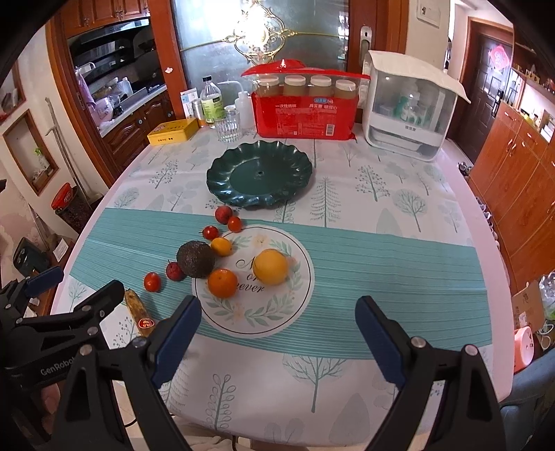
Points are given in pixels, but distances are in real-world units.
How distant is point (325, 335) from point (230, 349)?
0.460 feet

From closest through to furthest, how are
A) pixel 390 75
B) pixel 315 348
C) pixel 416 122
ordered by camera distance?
1. pixel 315 348
2. pixel 390 75
3. pixel 416 122

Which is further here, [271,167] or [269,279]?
[271,167]

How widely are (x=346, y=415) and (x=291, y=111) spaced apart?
657 millimetres

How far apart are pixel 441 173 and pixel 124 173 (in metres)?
1.035

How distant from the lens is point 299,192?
1.464 ft

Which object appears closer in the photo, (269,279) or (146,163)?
(269,279)

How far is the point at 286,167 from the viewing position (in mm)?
484

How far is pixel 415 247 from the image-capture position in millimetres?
352

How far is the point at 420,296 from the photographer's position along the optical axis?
0.297m

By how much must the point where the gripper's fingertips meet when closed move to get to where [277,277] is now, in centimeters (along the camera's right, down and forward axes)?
(-0.2, 1.9, 17.2)

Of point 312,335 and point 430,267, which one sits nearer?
point 312,335

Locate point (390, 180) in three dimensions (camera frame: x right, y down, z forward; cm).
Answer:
(28.0, -14.6, 46.1)

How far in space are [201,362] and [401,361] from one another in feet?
0.950

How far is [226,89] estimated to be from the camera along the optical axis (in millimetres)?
606

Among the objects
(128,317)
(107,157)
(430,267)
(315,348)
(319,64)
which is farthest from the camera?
(107,157)

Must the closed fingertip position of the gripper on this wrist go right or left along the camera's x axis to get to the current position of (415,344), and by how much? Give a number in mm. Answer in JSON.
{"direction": "right", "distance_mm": 57}

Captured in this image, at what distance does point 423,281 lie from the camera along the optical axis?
0.311 meters

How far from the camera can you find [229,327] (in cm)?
29.3

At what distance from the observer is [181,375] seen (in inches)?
9.70

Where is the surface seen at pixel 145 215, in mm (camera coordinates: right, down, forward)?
(-317, -55, 435)

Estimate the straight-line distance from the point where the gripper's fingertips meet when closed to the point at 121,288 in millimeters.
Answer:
125

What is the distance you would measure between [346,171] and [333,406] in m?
0.483

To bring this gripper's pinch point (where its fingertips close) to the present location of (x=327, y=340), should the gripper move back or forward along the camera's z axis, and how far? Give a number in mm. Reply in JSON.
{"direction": "forward", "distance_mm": 146}

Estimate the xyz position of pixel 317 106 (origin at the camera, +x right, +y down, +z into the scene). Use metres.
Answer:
(0.104, -0.350, 0.475)

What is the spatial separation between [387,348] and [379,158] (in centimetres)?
57.0

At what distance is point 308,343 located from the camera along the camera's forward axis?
0.276 meters
